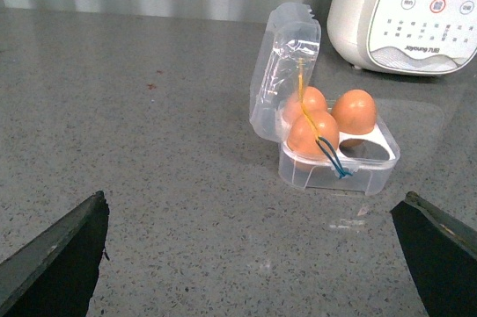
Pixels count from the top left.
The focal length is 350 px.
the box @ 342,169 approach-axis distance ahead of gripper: 144 millimetres.
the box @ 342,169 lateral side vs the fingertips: Right.
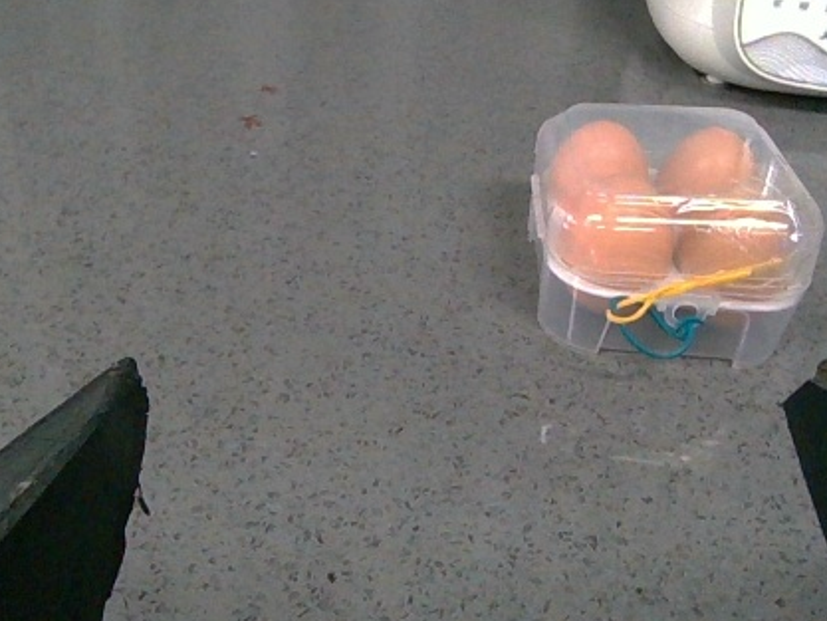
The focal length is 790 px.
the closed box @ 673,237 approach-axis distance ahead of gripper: 166 millimetres.
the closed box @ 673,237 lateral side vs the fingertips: Right.
